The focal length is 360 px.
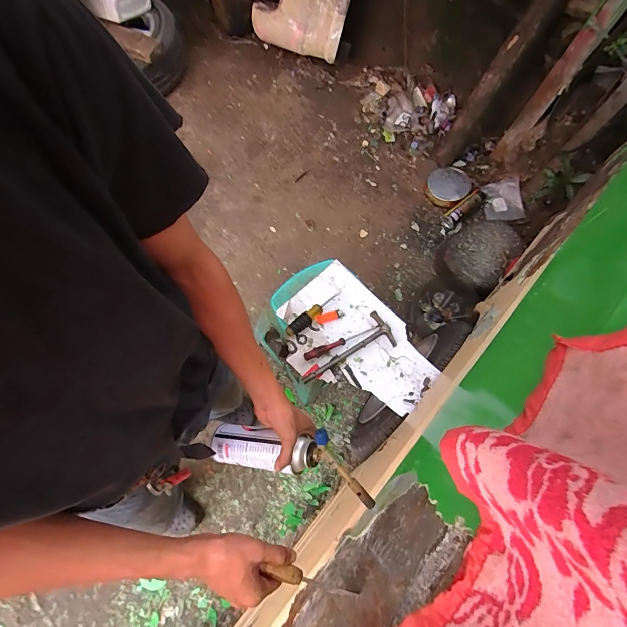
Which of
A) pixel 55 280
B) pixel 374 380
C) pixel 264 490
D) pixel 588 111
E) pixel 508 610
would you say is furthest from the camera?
pixel 588 111

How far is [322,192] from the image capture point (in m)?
1.58

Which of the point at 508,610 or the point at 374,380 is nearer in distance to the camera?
the point at 508,610

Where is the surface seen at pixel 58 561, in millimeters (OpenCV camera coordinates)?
(-249, 242, 353)

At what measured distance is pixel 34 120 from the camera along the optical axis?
0.20 metres

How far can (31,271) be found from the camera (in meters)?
0.22

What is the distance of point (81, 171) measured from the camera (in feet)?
0.74

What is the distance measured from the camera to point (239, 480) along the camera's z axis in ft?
3.98

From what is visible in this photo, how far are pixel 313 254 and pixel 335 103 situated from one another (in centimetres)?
80.0

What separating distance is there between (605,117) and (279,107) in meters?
1.26

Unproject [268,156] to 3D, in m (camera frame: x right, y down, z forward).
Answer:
(-0.201, -0.702, 1.620)

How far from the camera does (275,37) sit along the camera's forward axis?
163.9cm

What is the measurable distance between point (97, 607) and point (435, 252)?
167.3cm

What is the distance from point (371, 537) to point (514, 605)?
27.4 cm

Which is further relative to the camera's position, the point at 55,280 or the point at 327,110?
the point at 327,110

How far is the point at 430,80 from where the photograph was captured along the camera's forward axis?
169.4 centimetres

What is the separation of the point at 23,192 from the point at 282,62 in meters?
1.96

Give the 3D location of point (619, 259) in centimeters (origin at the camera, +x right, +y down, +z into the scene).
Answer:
(111.4, -19.6, 131.7)

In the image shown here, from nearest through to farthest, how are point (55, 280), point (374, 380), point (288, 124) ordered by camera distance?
1. point (55, 280)
2. point (374, 380)
3. point (288, 124)

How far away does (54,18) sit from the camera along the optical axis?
19.5cm

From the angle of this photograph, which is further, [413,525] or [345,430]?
[345,430]

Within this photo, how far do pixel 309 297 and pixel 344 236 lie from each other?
671mm

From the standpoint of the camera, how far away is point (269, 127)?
164.7 centimetres
